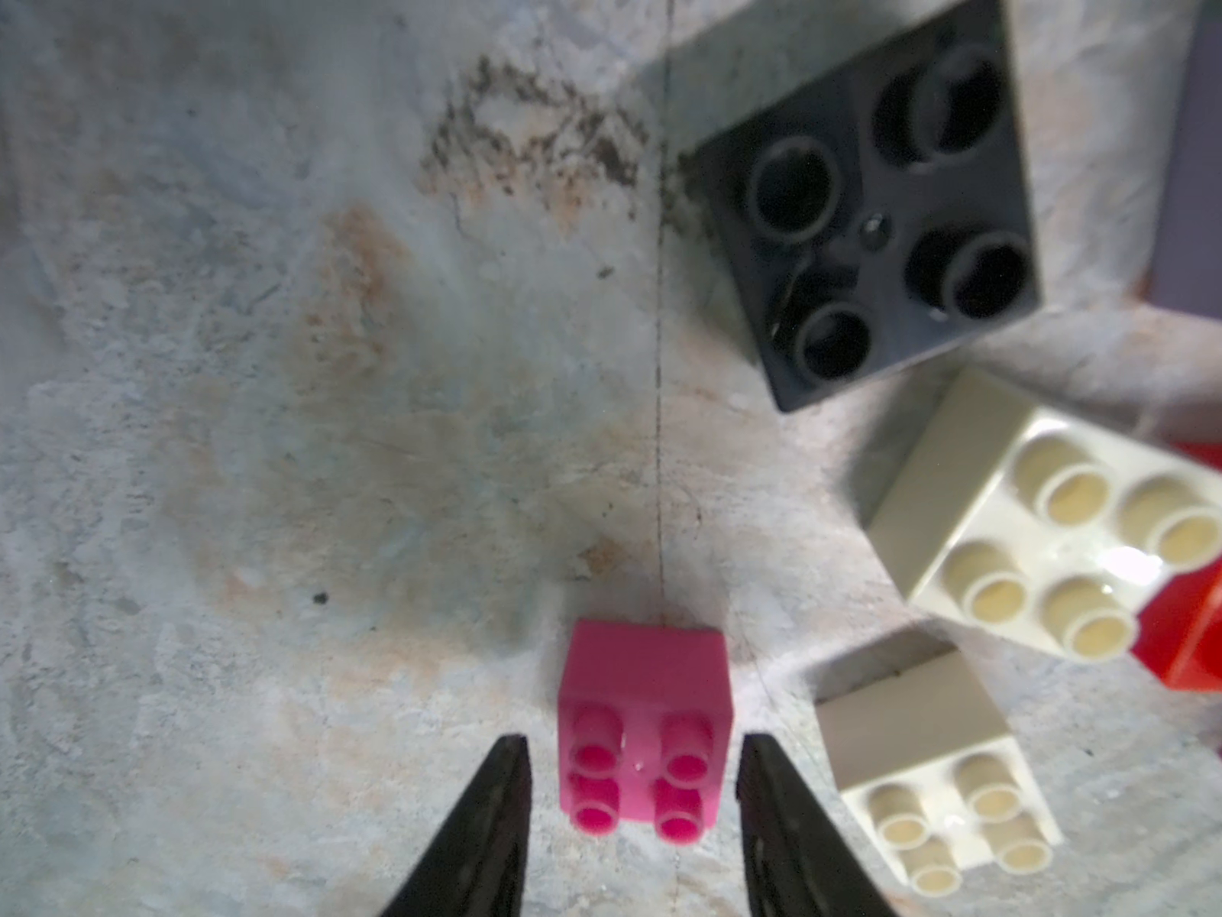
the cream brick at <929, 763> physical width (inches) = 1.3
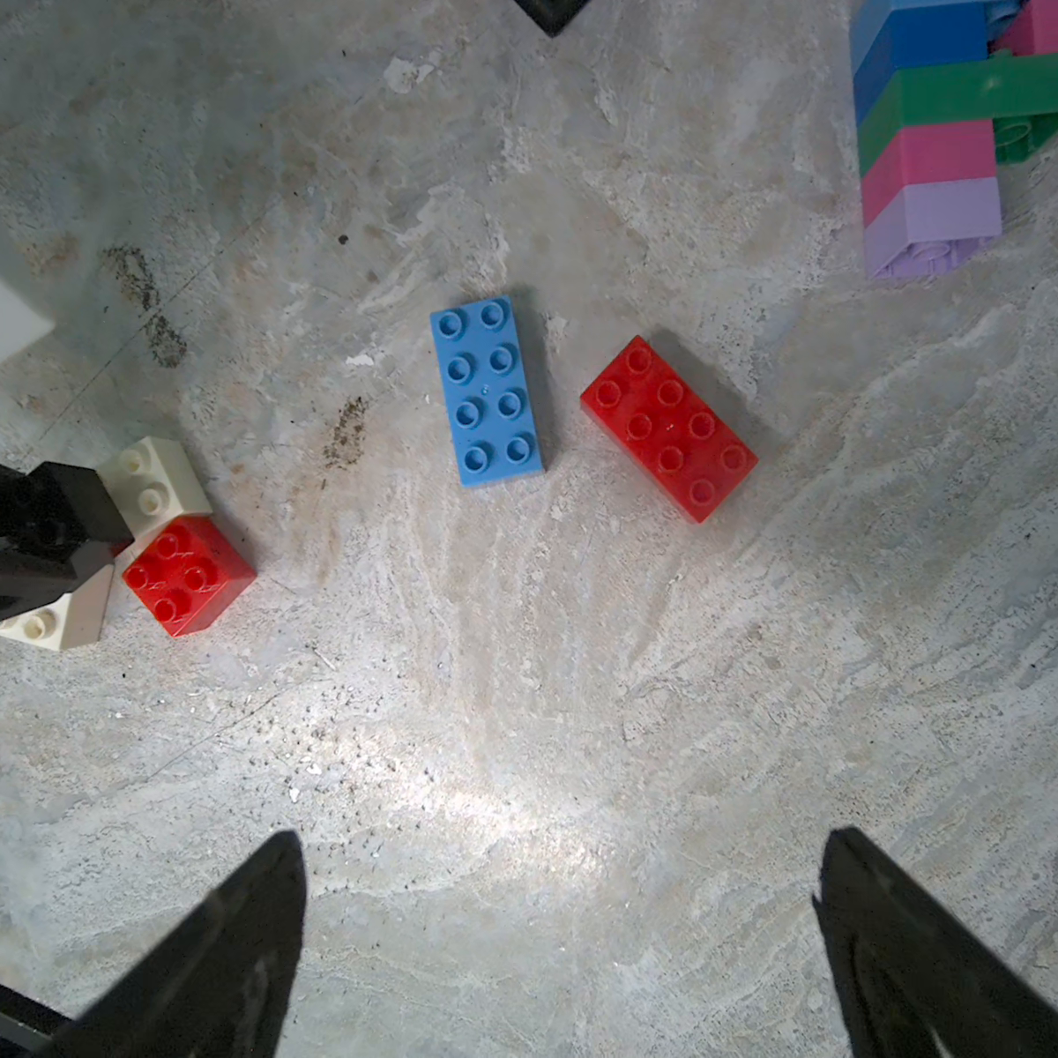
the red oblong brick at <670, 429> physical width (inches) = 1.2
